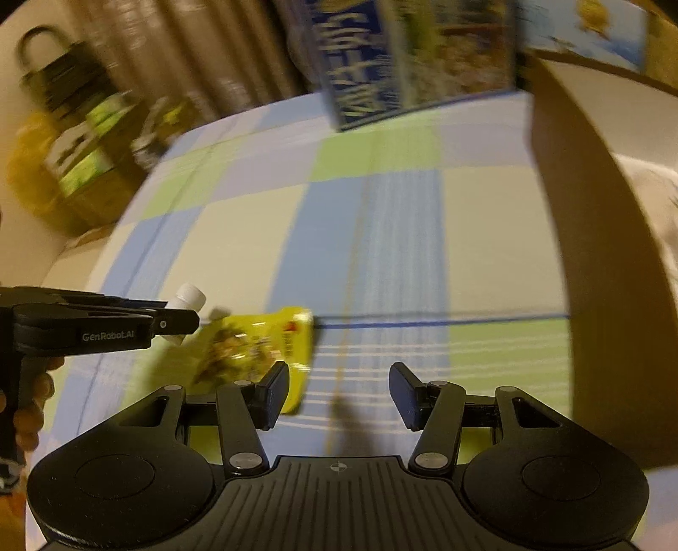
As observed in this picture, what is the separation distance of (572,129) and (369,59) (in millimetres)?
264

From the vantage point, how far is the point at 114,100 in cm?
93.8

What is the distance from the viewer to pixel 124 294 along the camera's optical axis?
33.4cm

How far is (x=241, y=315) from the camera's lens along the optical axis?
0.256m

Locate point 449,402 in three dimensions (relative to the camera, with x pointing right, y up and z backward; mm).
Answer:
(32, -31, -83)

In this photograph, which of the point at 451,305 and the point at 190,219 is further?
the point at 190,219

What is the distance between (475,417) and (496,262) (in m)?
0.175

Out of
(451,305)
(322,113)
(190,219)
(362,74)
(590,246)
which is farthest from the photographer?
(322,113)

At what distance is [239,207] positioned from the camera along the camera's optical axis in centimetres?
35.2

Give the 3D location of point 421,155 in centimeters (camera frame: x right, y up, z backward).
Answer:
(9.2, 15.2, -31.9)

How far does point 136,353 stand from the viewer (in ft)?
0.907

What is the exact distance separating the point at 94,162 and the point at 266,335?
1.080 m

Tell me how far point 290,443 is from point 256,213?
243 mm

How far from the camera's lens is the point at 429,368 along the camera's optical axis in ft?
0.653

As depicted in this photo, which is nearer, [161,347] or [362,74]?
[161,347]

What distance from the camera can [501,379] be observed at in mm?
180

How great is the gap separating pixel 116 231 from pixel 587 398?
61.5 centimetres

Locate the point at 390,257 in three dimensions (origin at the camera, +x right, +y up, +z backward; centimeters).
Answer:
(4.3, 2.9, -25.5)

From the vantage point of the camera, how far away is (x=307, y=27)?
26.0 centimetres

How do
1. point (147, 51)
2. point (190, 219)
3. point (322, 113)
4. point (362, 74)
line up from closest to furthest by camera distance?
point (362, 74) → point (190, 219) → point (322, 113) → point (147, 51)

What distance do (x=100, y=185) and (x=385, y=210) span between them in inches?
45.75

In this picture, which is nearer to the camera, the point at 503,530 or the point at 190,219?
the point at 503,530

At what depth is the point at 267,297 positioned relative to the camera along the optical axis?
0.877 ft
